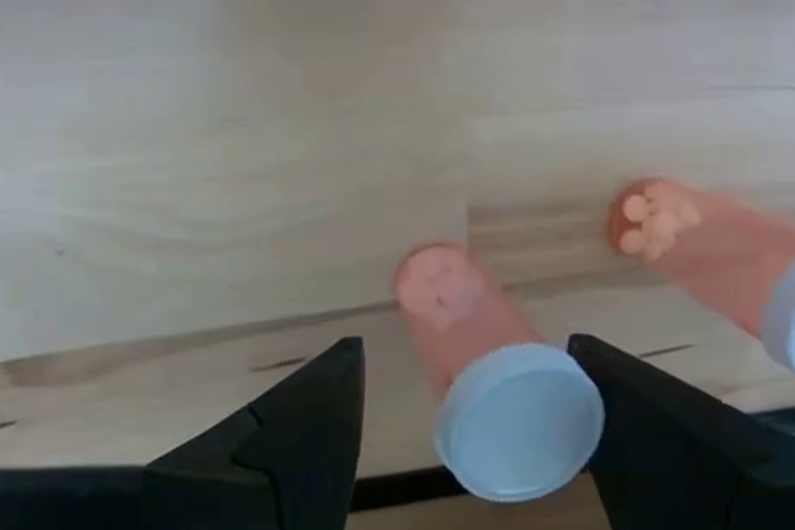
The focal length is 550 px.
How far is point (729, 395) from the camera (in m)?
0.176
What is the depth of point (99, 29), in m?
0.100
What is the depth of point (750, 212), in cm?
11.8
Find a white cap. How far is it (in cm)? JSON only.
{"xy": [517, 432], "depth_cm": 8.2}
